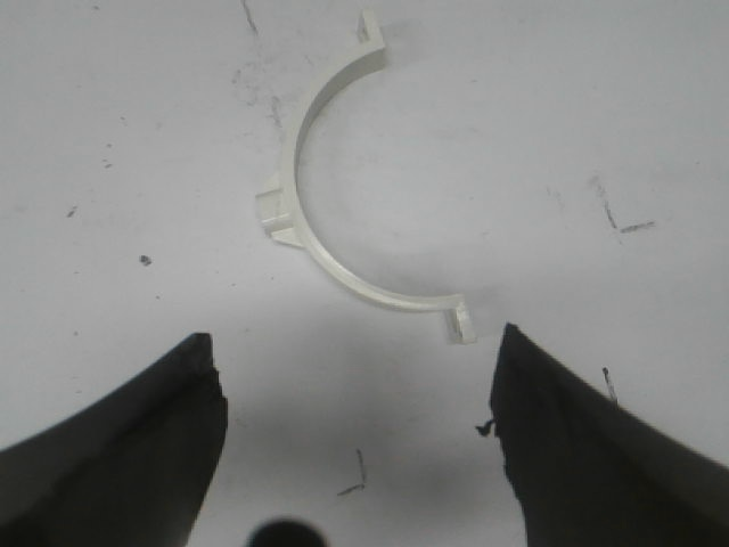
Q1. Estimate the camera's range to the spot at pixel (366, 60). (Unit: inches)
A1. Its depth is about 10.1 in.

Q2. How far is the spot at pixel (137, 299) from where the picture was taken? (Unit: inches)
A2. About 9.3 in from the camera.

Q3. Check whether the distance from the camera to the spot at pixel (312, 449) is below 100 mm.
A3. no

